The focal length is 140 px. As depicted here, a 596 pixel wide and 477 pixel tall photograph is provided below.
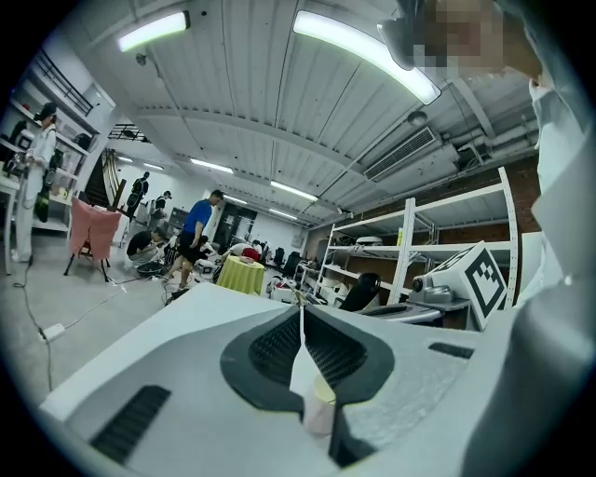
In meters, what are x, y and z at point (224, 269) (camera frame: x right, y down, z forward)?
(-1.092, 0.475, 1.896)

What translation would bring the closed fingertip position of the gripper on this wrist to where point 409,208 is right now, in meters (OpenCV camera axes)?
(1.257, -0.390, 1.256)

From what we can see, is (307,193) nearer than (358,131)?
No

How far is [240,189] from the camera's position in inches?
197.73

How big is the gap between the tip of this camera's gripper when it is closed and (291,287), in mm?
2910

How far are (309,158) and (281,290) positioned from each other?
8.601 ft

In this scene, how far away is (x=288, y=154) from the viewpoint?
270.1cm

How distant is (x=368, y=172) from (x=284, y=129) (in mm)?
1623

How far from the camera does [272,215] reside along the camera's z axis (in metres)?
5.075

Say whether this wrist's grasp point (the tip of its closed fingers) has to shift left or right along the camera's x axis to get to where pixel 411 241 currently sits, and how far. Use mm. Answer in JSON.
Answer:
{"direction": "right", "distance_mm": 1178}

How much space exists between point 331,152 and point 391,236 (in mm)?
1839

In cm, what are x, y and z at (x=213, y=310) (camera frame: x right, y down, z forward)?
(-32.2, 27.7, 44.7)

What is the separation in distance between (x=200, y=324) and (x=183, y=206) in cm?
538.9

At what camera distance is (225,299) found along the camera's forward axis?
1.887ft

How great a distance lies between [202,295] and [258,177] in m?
4.211

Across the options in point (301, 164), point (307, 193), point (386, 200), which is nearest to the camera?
point (386, 200)

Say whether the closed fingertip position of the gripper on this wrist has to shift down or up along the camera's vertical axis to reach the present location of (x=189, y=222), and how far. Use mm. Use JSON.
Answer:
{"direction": "up", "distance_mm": 278}

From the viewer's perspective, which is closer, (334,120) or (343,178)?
(334,120)

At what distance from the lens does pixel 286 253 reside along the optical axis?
5066mm

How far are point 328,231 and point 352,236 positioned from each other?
5.445ft

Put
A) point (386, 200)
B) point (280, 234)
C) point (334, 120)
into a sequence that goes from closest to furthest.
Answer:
point (334, 120)
point (386, 200)
point (280, 234)

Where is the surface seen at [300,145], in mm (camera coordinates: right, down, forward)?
(15, -1524, 2098)

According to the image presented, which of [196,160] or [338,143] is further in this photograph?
[196,160]

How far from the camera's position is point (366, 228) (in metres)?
2.467

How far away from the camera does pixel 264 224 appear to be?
16.337 ft

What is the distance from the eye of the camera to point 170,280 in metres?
1.832

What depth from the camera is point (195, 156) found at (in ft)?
11.286
